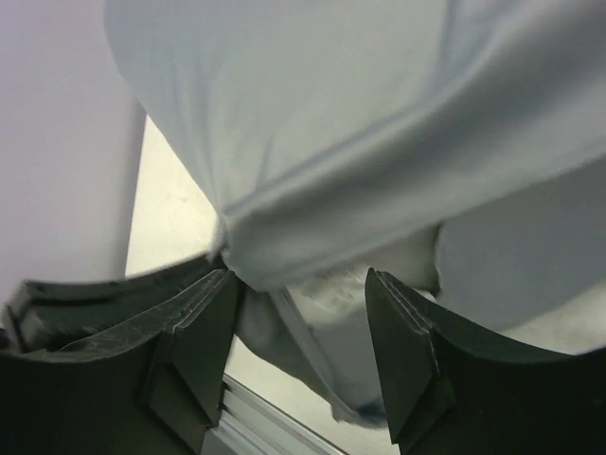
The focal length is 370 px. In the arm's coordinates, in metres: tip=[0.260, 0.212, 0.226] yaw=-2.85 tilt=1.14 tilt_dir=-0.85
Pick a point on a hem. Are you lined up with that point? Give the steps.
Hem: pixel (311, 237)
Going straight down, the gripper lands at: (474, 268)
Gap right in the image ≈ -0.021 m
Gap up in the image ≈ 0.017 m
Image right, in the arm's axes = (cos(yaw), sin(yaw)) = (cos(-2.85), sin(-2.85)) = (-0.958, -0.287)
Image up, in the arm's axes = (-sin(yaw), cos(yaw)) = (0.287, -0.958)
Move = gap right · image right + gap up · image up = -0.021 · (-0.958, -0.287) + 0.017 · (0.287, -0.958) = (0.025, -0.010) m
New position = tip + move = (0.260, 0.212) + (0.025, -0.010) = (0.285, 0.202) m
Length of the move = √(0.025² + (-0.010)²) = 0.027 m
Lined up (within 0.02 m)? 0.027 ≥ 0.02, so no
